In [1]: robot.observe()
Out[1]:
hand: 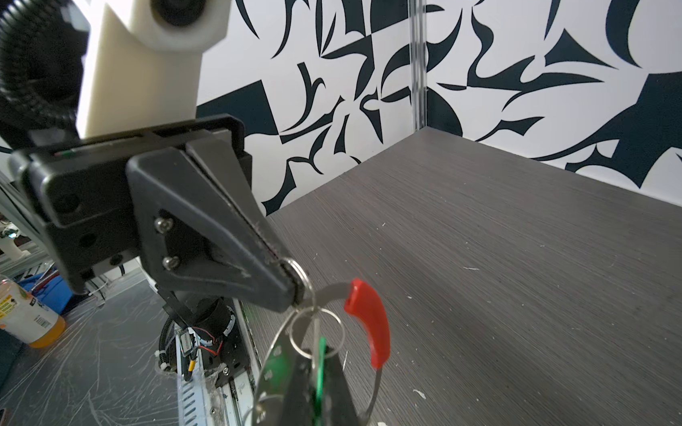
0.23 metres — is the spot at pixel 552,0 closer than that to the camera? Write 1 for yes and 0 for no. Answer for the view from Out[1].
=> 0
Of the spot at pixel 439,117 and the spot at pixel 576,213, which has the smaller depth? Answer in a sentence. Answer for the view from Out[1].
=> That would be the spot at pixel 576,213.
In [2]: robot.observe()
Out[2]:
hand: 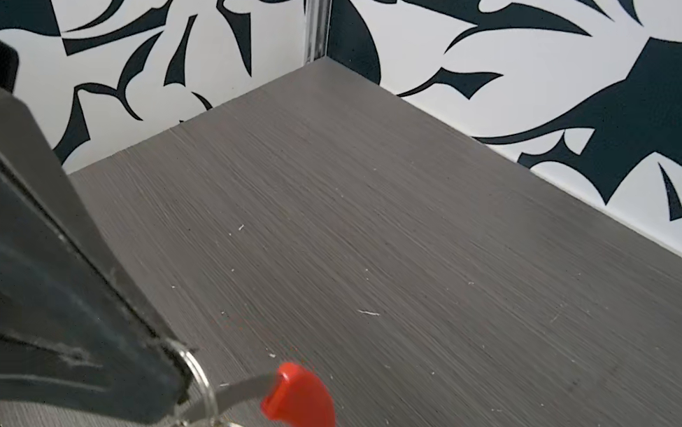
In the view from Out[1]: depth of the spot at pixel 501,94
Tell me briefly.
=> Roughly 0.697 metres.
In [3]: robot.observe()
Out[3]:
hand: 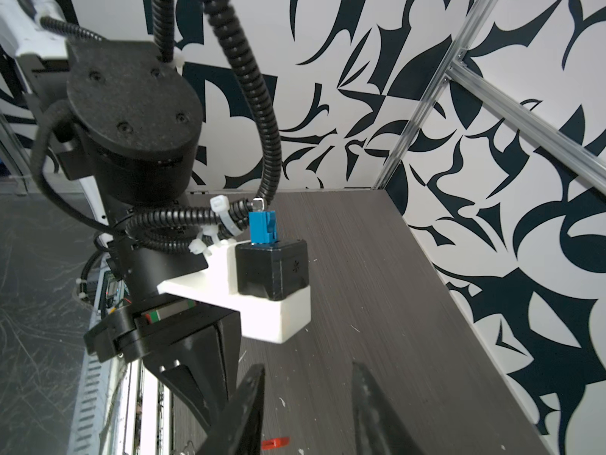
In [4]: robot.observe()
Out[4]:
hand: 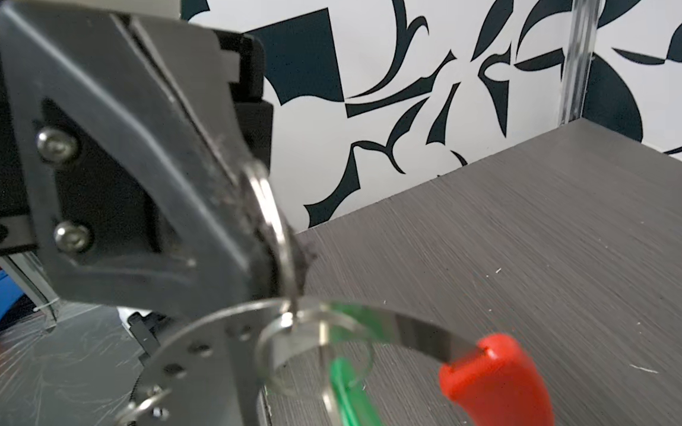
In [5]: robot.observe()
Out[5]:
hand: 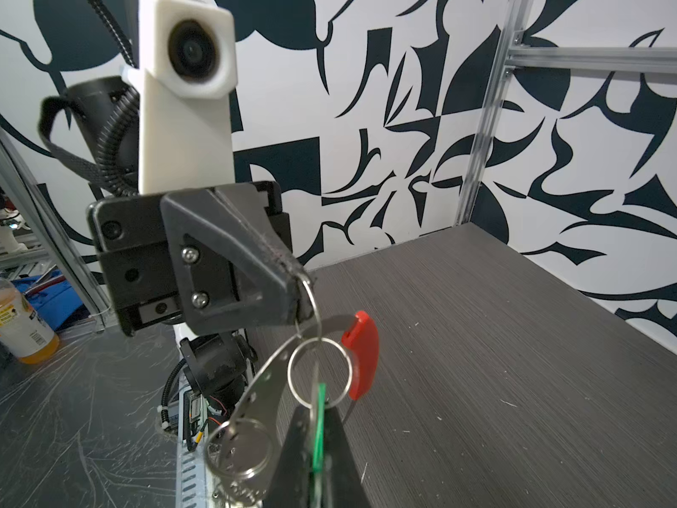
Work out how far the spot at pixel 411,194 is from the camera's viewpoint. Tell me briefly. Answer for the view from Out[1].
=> Somewhere near 0.663 metres.
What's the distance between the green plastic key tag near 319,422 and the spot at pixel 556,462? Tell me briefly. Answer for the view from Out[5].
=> Somewhere around 0.505 metres.
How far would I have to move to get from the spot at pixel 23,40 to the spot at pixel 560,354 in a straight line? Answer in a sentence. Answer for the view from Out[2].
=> I'd say 0.726 metres.
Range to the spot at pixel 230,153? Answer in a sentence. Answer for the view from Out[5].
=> I'd say 0.153 metres.
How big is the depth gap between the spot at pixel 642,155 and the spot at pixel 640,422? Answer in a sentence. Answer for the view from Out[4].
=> The spot at pixel 642,155 sits 0.318 metres further back.
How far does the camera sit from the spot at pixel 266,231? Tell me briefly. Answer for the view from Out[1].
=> Depth: 0.109 metres.
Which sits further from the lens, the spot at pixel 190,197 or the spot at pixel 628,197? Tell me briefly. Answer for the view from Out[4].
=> Looks like the spot at pixel 628,197.
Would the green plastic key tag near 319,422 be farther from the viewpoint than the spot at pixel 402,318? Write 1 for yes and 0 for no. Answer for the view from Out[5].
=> 0
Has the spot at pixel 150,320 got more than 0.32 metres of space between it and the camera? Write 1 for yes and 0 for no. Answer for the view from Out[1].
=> 1
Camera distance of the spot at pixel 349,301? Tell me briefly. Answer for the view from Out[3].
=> About 0.622 metres from the camera.
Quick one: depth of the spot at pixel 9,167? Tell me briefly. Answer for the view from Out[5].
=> Looks like 0.417 metres.
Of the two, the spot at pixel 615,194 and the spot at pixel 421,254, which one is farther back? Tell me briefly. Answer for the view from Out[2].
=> Probably the spot at pixel 615,194.
